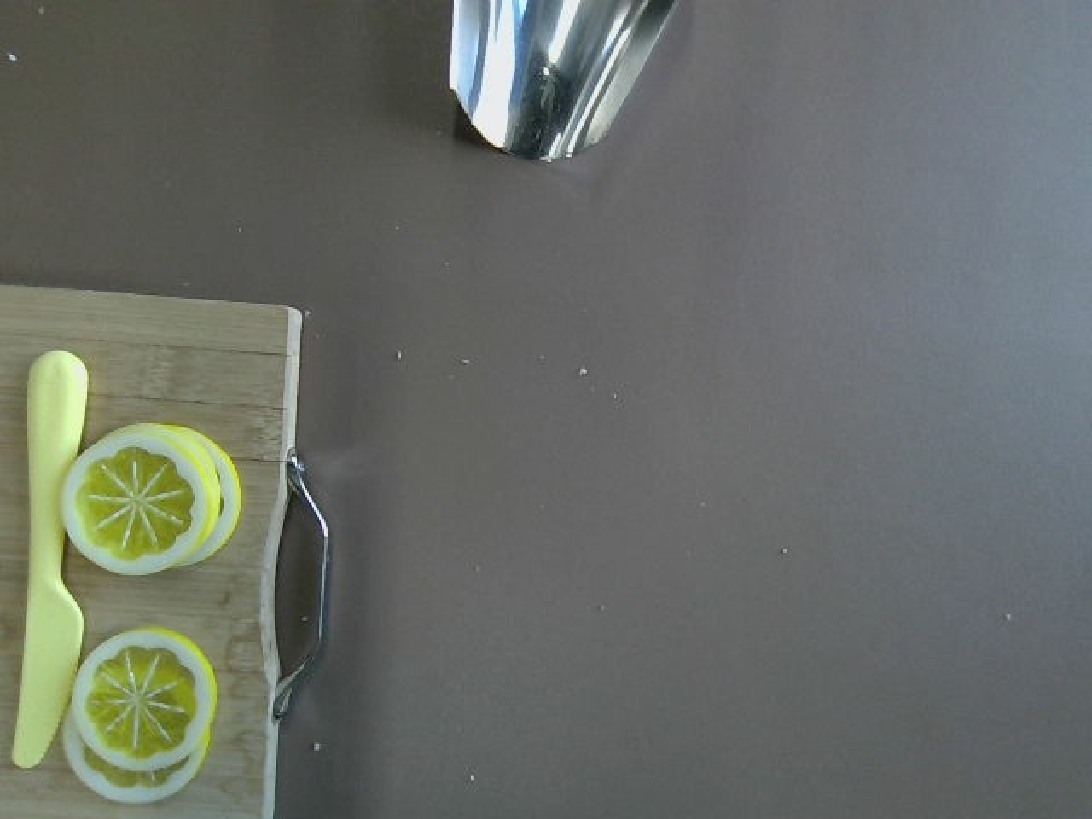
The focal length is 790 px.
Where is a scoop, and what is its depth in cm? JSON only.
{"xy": [550, 63], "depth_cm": 32.2}
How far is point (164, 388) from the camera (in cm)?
32.0
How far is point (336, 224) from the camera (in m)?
0.34
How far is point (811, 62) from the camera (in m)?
0.34
